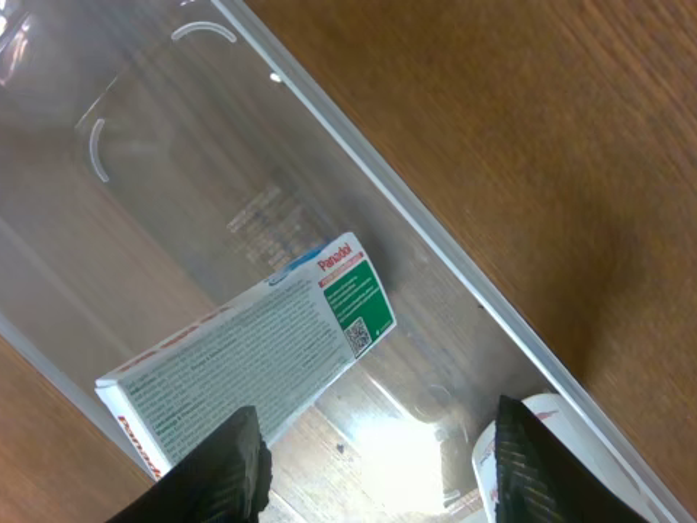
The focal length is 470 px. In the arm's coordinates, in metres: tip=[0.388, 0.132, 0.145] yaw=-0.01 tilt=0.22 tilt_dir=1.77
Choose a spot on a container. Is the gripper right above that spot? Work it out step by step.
Container: pixel (134, 160)
Where the gripper would land: (371, 285)
Gap right in the image ≈ -0.125 m
Gap up in the image ≈ 0.054 m
Image right, in the arm's axes = (cos(yaw), sin(yaw)) = (cos(-0.01), sin(-0.01)) = (1.000, -0.010)
Image up, in the arm's axes = (-sin(yaw), cos(yaw)) = (0.010, 1.000)
Move = gap right · image right + gap up · image up = -0.125 · (1.000, -0.010) + 0.054 · (0.010, 1.000) = (-0.124, 0.055) m
Goal = tip + move = (0.388, 0.132) + (-0.124, 0.055) = (0.264, 0.187) m
Length of the move = √((-0.124)² + 0.055²) = 0.136 m
Lined up (within 0.02 m)? 0.136 ≥ 0.02, so no
